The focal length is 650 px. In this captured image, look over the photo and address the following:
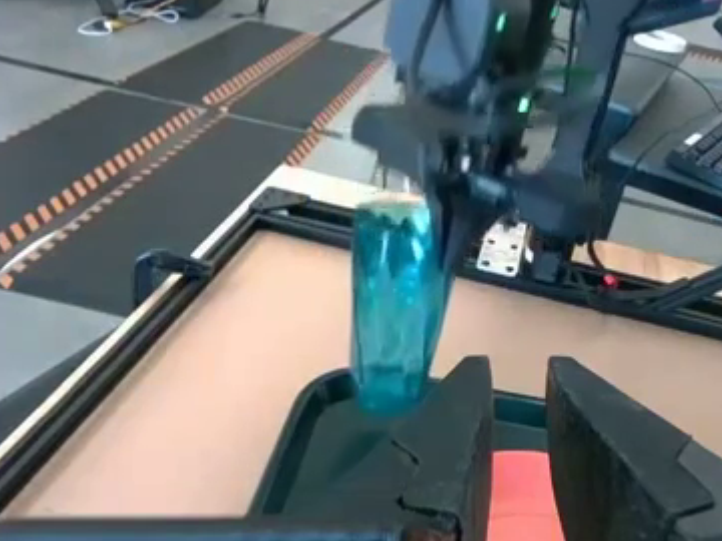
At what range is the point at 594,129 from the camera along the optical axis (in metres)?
0.665

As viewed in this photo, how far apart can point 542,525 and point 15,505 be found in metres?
0.413

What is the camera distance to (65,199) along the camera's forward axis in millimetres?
2987

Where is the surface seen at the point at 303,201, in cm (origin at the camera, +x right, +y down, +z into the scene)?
(-8.1, -10.4, 100.2)

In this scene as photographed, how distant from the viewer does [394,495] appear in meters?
0.062

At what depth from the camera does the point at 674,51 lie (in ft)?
5.573

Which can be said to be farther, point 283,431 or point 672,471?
point 283,431

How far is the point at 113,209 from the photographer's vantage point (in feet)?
9.647

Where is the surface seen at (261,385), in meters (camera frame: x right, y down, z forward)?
(-0.097, 0.117, 0.683)

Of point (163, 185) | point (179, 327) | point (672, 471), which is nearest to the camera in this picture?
point (672, 471)

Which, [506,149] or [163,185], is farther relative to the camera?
[163,185]

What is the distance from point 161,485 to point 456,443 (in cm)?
55.5

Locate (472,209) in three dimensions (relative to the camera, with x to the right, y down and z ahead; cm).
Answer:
(7.7, -4.2, 44.0)

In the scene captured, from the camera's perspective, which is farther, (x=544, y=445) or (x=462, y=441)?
(x=544, y=445)

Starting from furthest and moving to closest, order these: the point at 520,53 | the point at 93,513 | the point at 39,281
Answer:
the point at 39,281, the point at 93,513, the point at 520,53

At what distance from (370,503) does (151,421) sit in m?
0.616

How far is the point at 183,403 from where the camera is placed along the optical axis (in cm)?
65.7

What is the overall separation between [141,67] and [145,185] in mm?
1544

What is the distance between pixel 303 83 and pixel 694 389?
4002mm

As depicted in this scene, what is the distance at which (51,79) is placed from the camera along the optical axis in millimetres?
4034

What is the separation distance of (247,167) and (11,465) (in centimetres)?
288.7

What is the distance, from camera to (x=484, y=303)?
2.768 ft

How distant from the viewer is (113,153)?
336.7 cm
